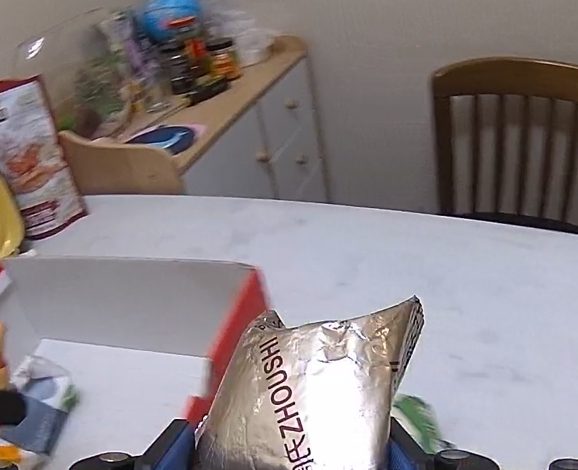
Question: Which is the closer of the two, the crinkled silver foil packet at (x=310, y=413) or the spot at (x=501, y=459)?
Answer: The crinkled silver foil packet at (x=310, y=413).

Question: For this image, determine the depth of the spot at (x=81, y=45). I need it in cm.
Answer: 88.3 cm.

Question: The spot at (x=52, y=204) and the spot at (x=262, y=189): which one is nearer to the camera?
Answer: The spot at (x=52, y=204).

Question: What's the depth to the spot at (x=61, y=13)? I need it in cm.
Answer: 91.0 cm.

Question: Using depth, how far is the spot at (x=262, y=189) from the crinkled silver foil packet at (x=310, y=413)? I need it in cm.
Answer: 89.9 cm.

Question: In three-dimensional space, how far apart are the spot at (x=52, y=204) and the spot at (x=61, y=13)? I need it in cm.
Answer: 47.0 cm.

Question: Range to the spot at (x=438, y=182)? I need it in cm.
Answer: 111.7 cm.

